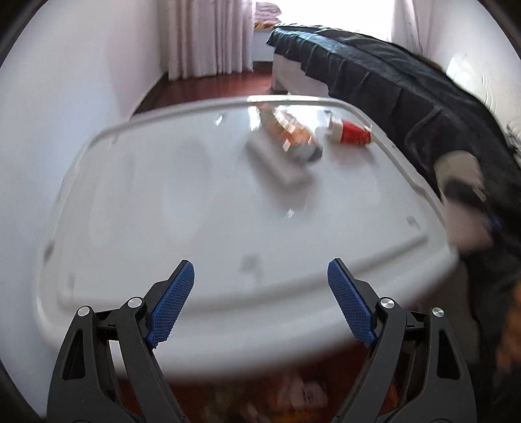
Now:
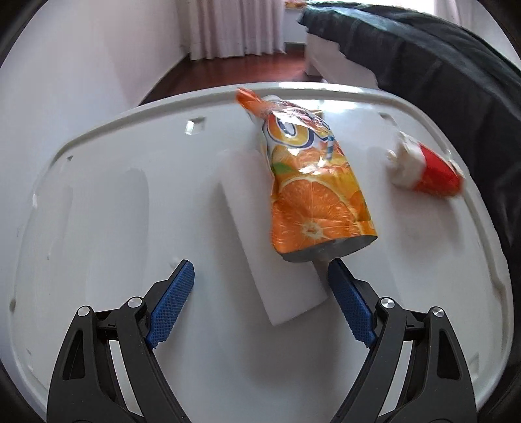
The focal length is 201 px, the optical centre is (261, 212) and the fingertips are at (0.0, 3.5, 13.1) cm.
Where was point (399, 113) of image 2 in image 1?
[339, 110]
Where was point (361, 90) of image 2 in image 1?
[317, 98]
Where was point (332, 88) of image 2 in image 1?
[296, 99]
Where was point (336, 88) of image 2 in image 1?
[299, 98]
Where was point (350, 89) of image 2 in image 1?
[309, 98]
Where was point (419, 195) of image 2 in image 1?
[346, 145]
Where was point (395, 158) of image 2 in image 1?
[329, 129]
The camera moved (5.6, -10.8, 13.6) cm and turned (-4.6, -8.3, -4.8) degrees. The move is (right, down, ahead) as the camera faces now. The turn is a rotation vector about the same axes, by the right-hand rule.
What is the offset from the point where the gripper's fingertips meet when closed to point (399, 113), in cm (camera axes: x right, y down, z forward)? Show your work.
Same point in image 1: (339, 110)
Lens distortion: noticeable, but triangulation still works here
With the camera's turn undone = (339, 110) rotated by (4.6, 8.3, 4.8) degrees = (390, 89)
Shift in y = 89 - 113 = -24 px
Pixels from centre = 89 - 212 = -123 px
Depth = (focal length * move down - pixels from centre * move ahead) / shift = (201 * (-10.8) - (-123) * 13.6) / (-24) = (-2170.8 - (-1672.8)) / (-24) = -498 / (-24) = 20.8 cm
Right of the camera ~ 19.3 cm
Down from the camera ~ -13.9 cm
Offset = (right, down, depth) - fingertips = (19.3, -13.9, 20.8) - (0.0, 3.5, 13.1) = (19.3, -17.4, 7.7) cm
Between the fingers? no
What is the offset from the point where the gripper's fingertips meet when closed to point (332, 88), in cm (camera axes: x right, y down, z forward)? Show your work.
Same point in image 1: (296, 99)
Lens distortion: too large to triangulate
Depth by eye ~ 21.4 cm
Right of the camera ~ 9.2 cm
Down from the camera ~ -16.1 cm
Offset = (right, down, depth) - fingertips = (9.2, -16.1, 21.4) - (0.0, 3.5, 13.1) = (9.2, -19.6, 8.3) cm
Between the fingers? no
